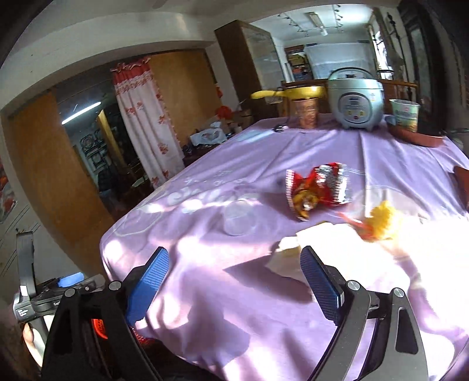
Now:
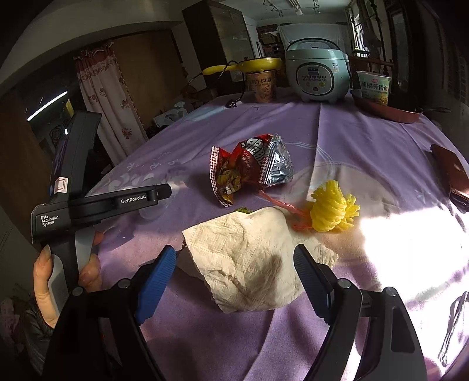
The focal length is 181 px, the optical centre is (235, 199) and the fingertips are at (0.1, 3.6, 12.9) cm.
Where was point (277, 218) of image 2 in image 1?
[351, 229]
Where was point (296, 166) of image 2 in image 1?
[353, 189]
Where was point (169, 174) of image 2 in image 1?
[237, 191]
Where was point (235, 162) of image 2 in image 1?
[309, 184]
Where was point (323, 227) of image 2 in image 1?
[383, 235]
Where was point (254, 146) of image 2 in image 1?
[325, 171]
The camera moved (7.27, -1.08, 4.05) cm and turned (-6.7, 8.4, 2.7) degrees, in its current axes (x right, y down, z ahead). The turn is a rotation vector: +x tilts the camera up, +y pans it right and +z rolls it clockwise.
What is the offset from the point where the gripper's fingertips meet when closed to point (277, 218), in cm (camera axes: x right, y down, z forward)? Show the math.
In image 1: (351, 229)
Lens distortion: too large to triangulate
Depth ~ 14.3 cm
Right of the camera = (x - centre x) * depth / focal length = (277 - 235) * 14.3 / 181 = 3.3 cm
Down from the camera = (y - centre y) * depth / focal length = (218 - 199) * 14.3 / 181 = 1.5 cm
Offset = (right, down, depth) - fingertips = (3.3, 1.5, 14.3) - (0.1, 3.6, 12.9) = (3.2, -2.1, 1.4) cm
Between the fingers? no
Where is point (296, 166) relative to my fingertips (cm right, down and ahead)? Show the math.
In image 1: (353, 189)
Lens distortion: too large to triangulate
Depth ~ 24.4 cm
Right of the camera ~ 8.6 cm
Down from the camera ~ -4.6 cm
Offset = (right, down, depth) - fingertips = (8.6, -4.6, 24.4) - (0.1, 3.6, 12.9) = (8.5, -8.2, 11.5) cm
Between the fingers? no
